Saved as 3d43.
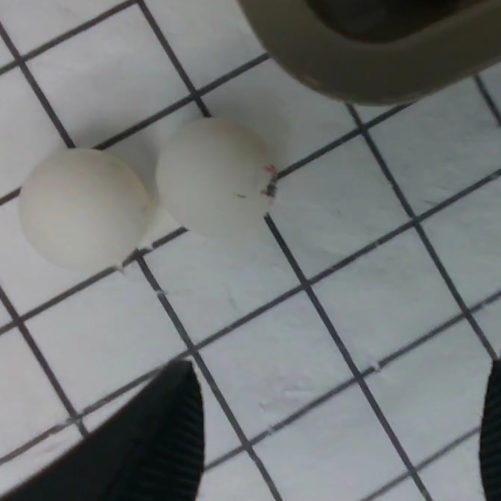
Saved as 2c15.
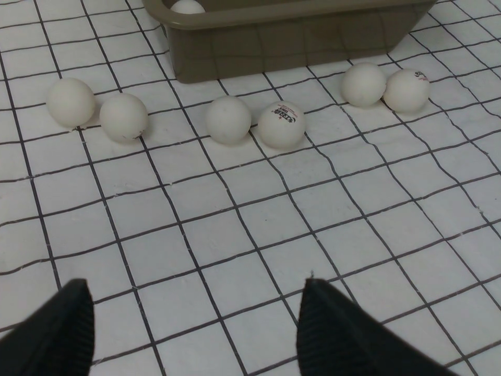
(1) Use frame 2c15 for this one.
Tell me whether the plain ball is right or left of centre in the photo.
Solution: left
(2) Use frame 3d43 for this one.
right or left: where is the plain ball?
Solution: left
